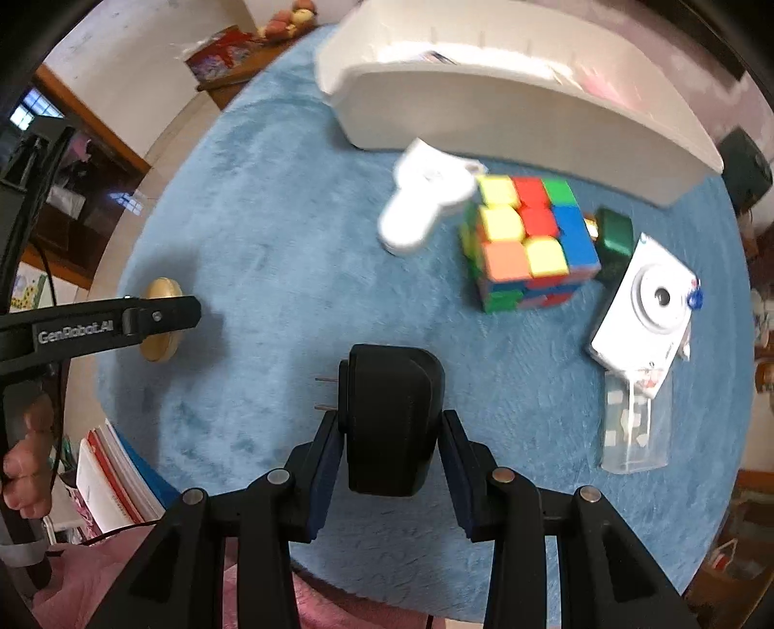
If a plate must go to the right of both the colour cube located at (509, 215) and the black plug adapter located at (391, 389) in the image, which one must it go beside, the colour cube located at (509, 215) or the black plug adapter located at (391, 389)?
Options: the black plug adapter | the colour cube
the colour cube
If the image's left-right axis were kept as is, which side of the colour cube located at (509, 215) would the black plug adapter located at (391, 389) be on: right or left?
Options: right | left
left
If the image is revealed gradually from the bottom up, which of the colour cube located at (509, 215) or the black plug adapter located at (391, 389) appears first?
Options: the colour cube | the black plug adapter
the black plug adapter
